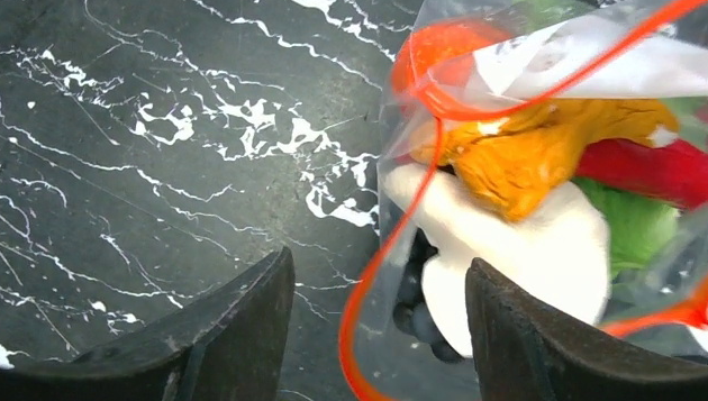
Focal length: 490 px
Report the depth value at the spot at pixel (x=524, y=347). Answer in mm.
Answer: 84 millimeters
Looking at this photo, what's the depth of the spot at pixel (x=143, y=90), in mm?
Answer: 351 millimeters
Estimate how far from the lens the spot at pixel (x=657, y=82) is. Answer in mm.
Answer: 117 millimeters
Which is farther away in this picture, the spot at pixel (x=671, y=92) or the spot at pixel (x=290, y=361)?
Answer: the spot at pixel (x=290, y=361)
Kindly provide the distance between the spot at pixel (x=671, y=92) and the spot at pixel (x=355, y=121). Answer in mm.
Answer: 257 millimeters
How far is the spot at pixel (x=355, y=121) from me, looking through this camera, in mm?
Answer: 360 millimeters
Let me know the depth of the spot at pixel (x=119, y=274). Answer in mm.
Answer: 337 millimeters
